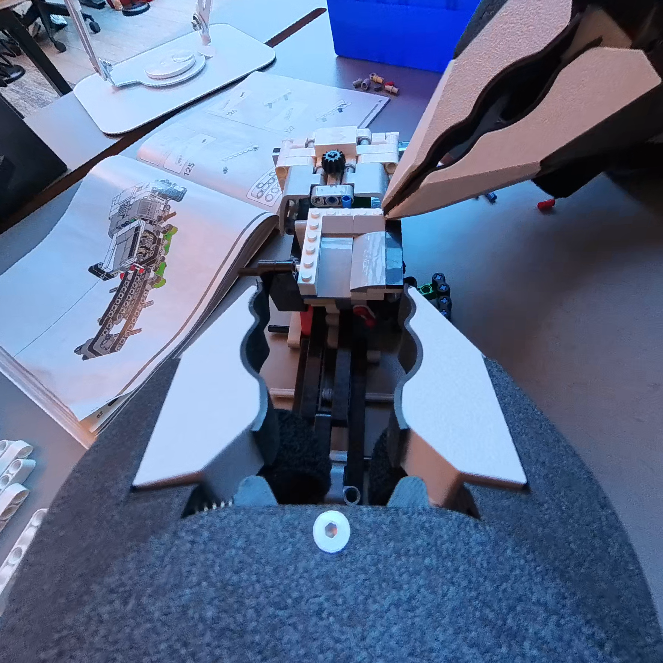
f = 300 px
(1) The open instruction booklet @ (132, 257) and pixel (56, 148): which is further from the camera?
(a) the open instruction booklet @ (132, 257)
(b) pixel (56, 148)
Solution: (b)
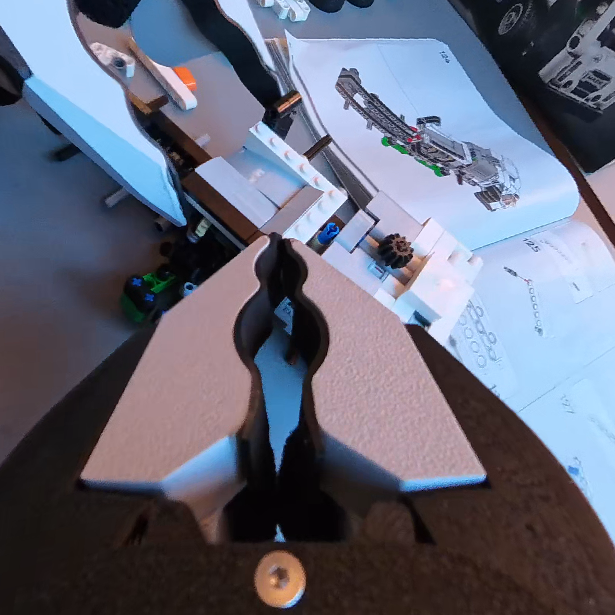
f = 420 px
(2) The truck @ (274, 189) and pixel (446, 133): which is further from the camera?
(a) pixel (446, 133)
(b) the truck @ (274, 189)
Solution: (a)
